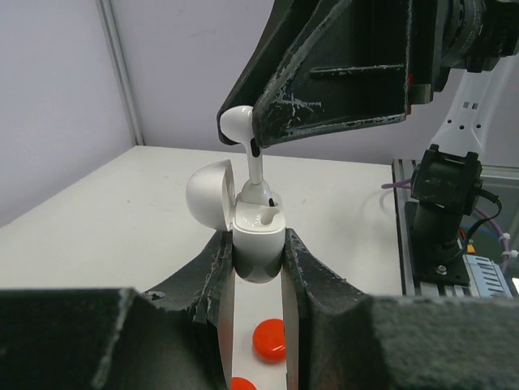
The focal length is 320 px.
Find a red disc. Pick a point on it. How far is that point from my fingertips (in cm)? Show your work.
Where the fingertips would meet: pixel (260, 236), depth ≈ 14.9 cm
Red disc: pixel (269, 333), depth ≈ 35.2 cm
Forward = object depth − fingertip depth = 35.2 − 14.9 = 20.3 cm
Right of the fingertips ≈ 1.1 cm
Down from the fingertips ≈ 13.2 cm
Straight-line distance = √(forward² + right² + down²) = √(20.3² + 1.1² + 13.2²) = 24.2 cm
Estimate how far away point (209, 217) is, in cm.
12.5
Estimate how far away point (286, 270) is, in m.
0.113
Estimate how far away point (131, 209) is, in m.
0.630
